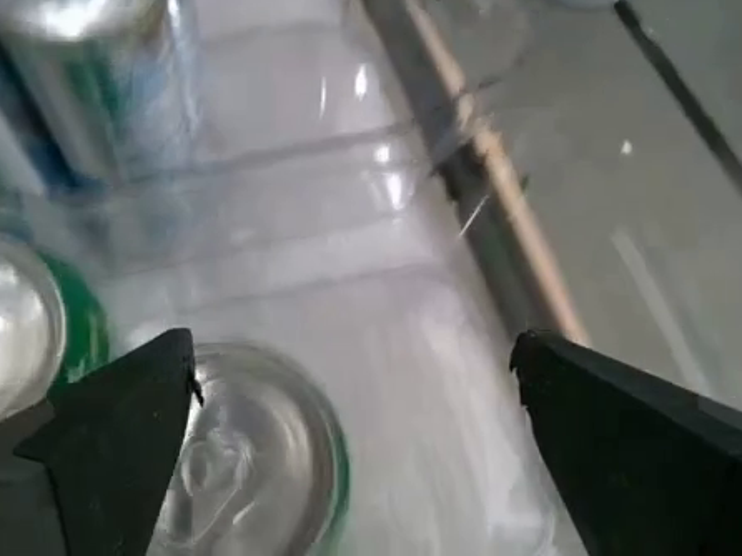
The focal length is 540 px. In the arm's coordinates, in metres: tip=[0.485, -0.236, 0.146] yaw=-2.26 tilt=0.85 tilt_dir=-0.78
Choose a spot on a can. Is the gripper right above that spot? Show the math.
Can: pixel (75, 7)
Spot straight below the gripper: (294, 458)
Offset right in the picture: about -0.079 m
Offset up in the picture: about 0.105 m
Picture right, in the arm's axes = (cos(yaw), sin(yaw)) = (cos(-2.26), sin(-2.26)) = (-0.636, -0.772)
Picture up, in the arm's axes = (-sin(yaw), cos(yaw)) = (0.772, -0.636)
Move = offset right * picture right + offset up * picture up = -0.079 * (-0.636, -0.772) + 0.105 * (0.772, -0.636) = (0.131, -0.006) m
Goal = tip + move = (0.485, -0.236) + (0.131, -0.006) = (0.616, -0.242) m
Length of the move = sqrt(0.131^2 + (-0.006)^2) = 0.131 m
Lined up (within 0.02 m)? 0.131 >= 0.02, so no
